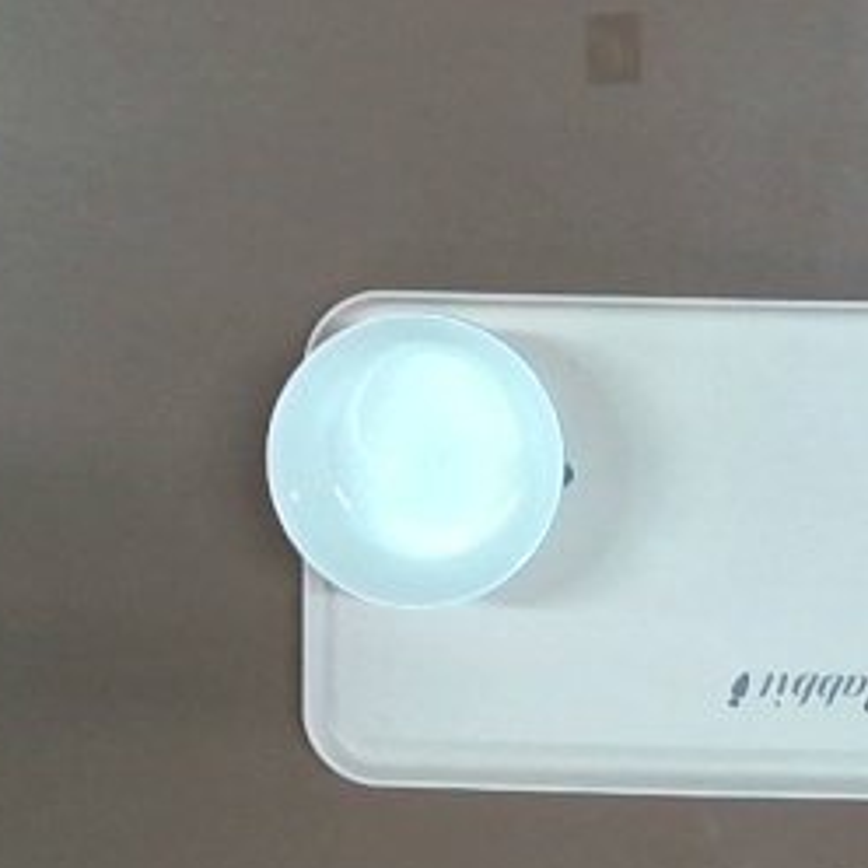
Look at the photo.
Question: Hey, how wide's the white bowl?
[A] 0.122 meters
[B] 0.019 meters
[C] 0.035 meters
[D] 0.065 meters
Answer: A

Question: Let me check the distance from the white bowl at pixel column 418, row 463 to the cream tray at pixel column 789, row 558.
[A] 0.732 meters
[B] 0.351 meters
[C] 1.526 meters
[D] 0.168 meters
Answer: D

Question: What's the range from the camera to the cream tray?
[A] 0.330 meters
[B] 0.598 meters
Answer: B

